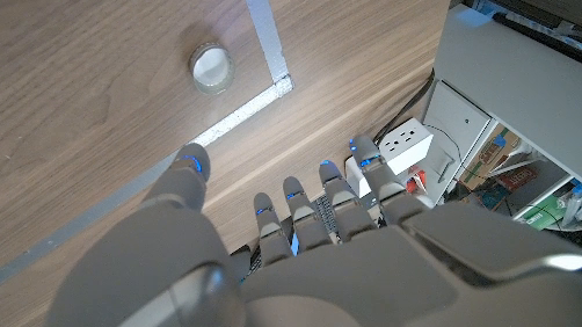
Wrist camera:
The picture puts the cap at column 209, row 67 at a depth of 23 cm.
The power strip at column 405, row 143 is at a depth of 45 cm.
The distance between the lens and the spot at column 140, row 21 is 18 cm.
